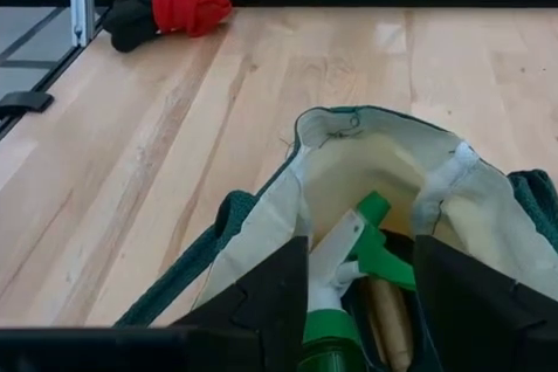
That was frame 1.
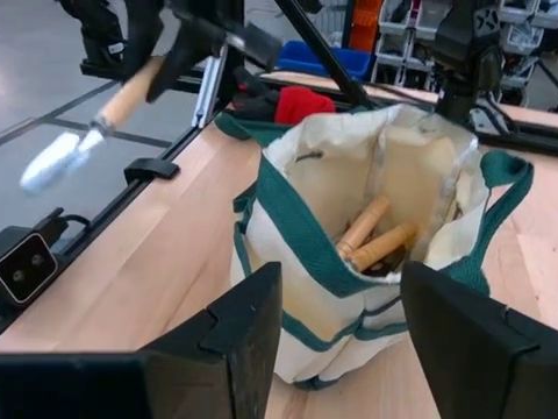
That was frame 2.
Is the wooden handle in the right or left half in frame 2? left
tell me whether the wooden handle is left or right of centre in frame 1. right
